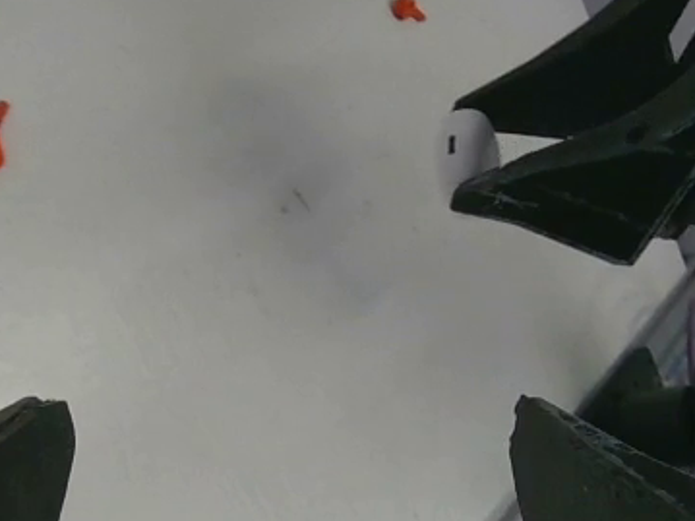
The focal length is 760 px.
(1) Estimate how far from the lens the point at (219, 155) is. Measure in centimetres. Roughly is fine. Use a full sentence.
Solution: Along the camera's viewing axis, the point at (219, 155) is 40 centimetres out.
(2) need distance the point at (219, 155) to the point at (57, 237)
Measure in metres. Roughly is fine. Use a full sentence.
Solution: From the point at (219, 155) to the point at (57, 237) it is 0.11 metres.
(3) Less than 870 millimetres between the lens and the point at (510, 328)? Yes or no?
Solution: Yes
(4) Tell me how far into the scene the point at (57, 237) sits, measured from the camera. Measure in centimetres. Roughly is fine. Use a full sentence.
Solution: In this image, the depth of the point at (57, 237) is roughly 32 centimetres.
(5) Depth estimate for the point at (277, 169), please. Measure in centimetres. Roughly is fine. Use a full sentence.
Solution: The distance from the camera to the point at (277, 169) is 42 centimetres.
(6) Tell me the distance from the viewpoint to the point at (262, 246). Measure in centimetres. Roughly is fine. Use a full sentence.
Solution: Along the camera's viewing axis, the point at (262, 246) is 40 centimetres out.
